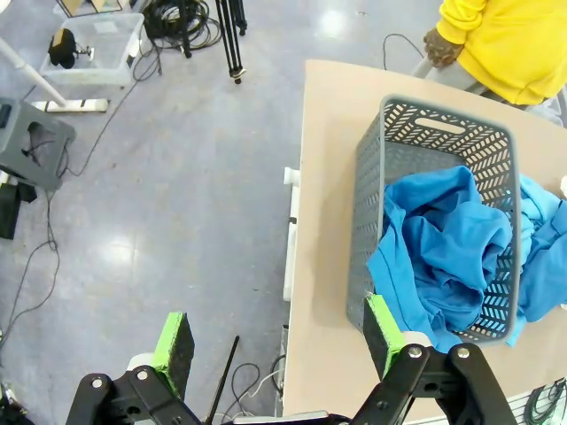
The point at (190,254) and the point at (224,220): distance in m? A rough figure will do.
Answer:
They're about 0.2 meters apart.
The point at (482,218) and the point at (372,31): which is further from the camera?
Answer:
That would be the point at (372,31).
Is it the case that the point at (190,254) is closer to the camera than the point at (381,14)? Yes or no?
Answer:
yes
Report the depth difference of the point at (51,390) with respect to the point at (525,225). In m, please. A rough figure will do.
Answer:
It's 0.7 meters deeper.
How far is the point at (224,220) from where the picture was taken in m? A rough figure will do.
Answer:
About 1.3 meters.
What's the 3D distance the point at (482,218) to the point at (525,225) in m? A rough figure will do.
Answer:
It's about 0.2 meters.
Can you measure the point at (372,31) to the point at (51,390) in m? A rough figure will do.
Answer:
The distance is about 2.5 meters.
